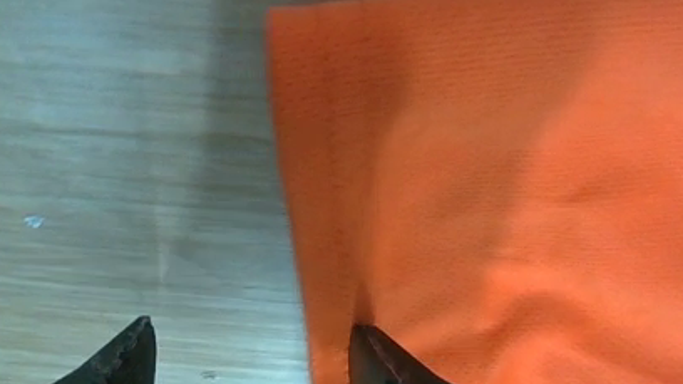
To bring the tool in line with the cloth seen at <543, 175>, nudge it right.
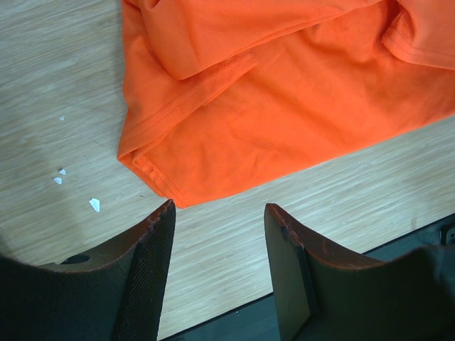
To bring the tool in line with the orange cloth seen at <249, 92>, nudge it right.
